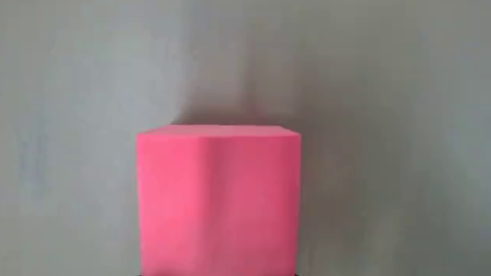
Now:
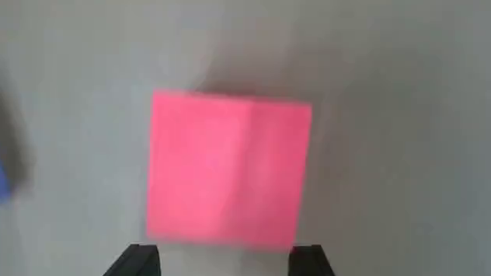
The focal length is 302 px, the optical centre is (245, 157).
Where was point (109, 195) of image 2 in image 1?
out of view
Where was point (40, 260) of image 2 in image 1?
out of view
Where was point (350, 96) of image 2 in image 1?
out of view
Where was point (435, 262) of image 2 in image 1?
out of view
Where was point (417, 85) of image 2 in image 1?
out of view
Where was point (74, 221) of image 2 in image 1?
out of view
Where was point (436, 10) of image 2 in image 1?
out of view
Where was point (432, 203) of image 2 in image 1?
out of view
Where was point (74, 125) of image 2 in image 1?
out of view
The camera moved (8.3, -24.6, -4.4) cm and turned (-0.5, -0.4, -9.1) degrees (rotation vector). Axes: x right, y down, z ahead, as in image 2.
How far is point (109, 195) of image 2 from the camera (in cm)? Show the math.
In image 1: out of view, so can't triangulate
Depth by eye: about 17.9 cm
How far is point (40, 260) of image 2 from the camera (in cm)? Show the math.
In image 1: out of view, so can't triangulate
Depth by eye: about 18.6 cm
